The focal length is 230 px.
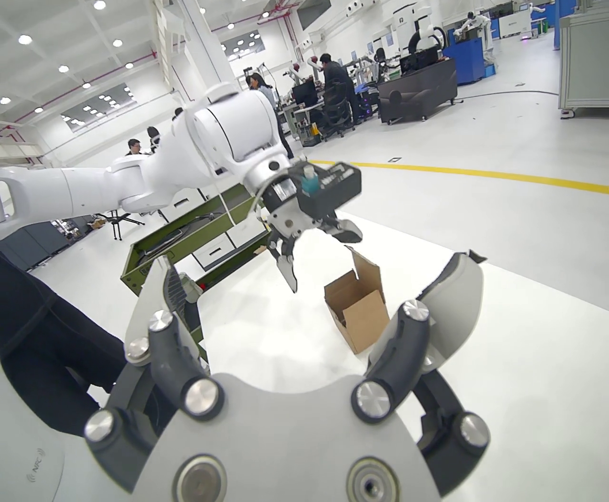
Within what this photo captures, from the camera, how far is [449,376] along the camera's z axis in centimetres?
33.1

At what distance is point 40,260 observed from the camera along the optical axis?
10.337 feet

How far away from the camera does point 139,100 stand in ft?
17.172

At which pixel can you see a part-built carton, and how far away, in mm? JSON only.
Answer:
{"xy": [363, 317], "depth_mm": 380}

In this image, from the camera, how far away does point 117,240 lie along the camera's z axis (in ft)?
11.306

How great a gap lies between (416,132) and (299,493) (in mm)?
3866

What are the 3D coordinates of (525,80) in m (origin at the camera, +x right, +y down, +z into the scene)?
(3.551, -2.500, 3.059)

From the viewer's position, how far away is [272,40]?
5.760m

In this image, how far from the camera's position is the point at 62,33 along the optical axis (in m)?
3.662

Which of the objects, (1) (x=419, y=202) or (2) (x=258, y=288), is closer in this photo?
(2) (x=258, y=288)

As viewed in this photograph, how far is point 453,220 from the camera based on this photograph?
1.471m

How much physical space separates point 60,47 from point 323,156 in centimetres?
553.6

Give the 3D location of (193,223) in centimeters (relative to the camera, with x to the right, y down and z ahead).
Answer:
(-42.3, -8.5, 95.7)

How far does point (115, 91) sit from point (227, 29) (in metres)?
3.085

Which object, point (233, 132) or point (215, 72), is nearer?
point (233, 132)

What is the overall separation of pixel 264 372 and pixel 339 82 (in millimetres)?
4660

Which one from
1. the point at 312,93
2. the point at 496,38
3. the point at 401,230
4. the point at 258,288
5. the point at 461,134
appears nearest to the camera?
the point at 258,288

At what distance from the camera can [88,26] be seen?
3888 mm
